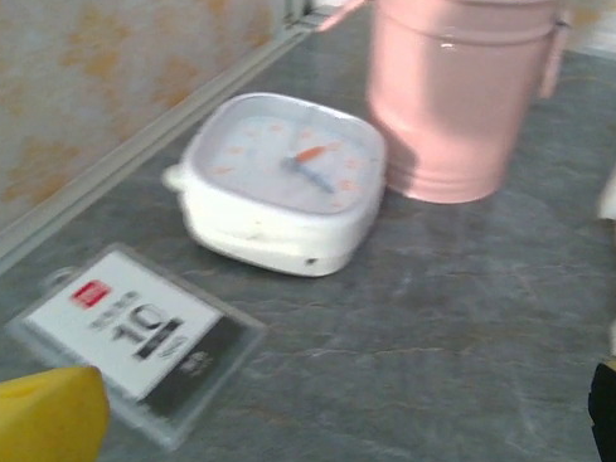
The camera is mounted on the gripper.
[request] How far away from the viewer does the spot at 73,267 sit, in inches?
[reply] 9.6
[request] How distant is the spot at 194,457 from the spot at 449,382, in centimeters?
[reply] 10.0
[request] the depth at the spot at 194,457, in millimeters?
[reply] 180
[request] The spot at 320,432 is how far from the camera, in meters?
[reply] 0.185
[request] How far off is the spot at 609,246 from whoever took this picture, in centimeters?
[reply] 25.3
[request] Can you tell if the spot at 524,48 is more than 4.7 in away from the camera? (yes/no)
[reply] yes
